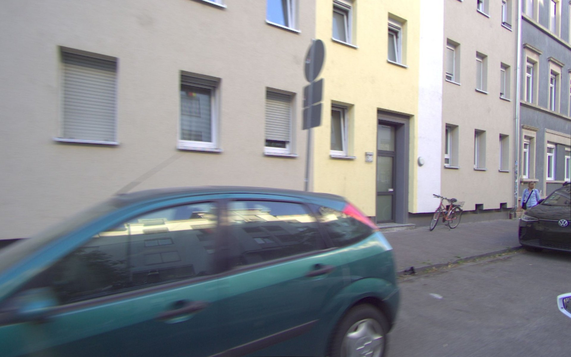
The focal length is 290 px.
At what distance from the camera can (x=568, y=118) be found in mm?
15801

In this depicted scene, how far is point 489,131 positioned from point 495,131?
0.39 m

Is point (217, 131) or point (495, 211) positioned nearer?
point (217, 131)

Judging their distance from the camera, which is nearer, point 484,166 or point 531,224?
point 531,224

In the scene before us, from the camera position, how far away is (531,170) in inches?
538

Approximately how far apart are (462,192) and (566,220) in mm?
4337

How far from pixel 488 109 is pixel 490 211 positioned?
3.87m

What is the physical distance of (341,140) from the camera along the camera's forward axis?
797 centimetres

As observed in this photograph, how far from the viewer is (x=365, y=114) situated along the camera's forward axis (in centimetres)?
791

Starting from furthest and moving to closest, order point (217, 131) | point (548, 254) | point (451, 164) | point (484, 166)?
point (484, 166)
point (451, 164)
point (548, 254)
point (217, 131)

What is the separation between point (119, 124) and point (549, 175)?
1933 centimetres

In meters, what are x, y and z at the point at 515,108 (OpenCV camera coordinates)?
(9.64, -2.94, 12.39)

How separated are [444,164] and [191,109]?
27.8 ft

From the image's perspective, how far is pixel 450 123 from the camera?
1005 cm

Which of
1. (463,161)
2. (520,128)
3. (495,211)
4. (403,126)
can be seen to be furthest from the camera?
(520,128)

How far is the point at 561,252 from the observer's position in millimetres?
6732

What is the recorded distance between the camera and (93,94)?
16.3ft

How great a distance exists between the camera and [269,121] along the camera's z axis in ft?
22.0

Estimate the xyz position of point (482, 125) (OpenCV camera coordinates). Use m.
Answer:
(7.37, -2.00, 11.06)

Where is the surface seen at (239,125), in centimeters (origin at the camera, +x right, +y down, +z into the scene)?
(-100, -109, 608)

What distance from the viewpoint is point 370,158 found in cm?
801

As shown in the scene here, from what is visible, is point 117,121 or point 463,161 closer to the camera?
point 117,121

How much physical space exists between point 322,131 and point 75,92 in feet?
16.3
